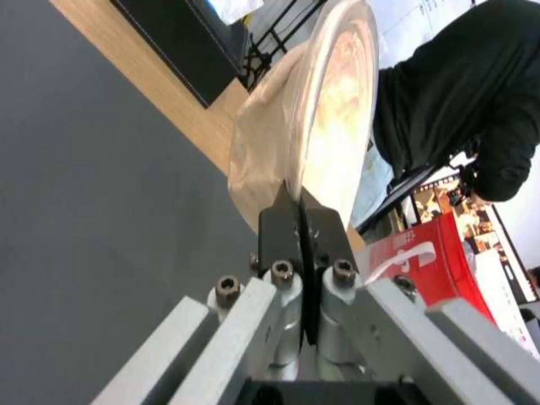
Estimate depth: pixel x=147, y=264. Roughly 12.6 inches
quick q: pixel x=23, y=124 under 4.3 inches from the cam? Nope
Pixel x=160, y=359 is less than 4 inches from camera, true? Yep
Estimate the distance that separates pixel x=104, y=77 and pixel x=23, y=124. Roughly 4.4 inches
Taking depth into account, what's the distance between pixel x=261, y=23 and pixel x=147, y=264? Roughly 104.9 inches
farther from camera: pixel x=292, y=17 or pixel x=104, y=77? Pixel x=292, y=17
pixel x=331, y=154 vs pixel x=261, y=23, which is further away Pixel x=261, y=23
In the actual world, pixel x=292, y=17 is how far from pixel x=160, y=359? Roughly 109.7 inches
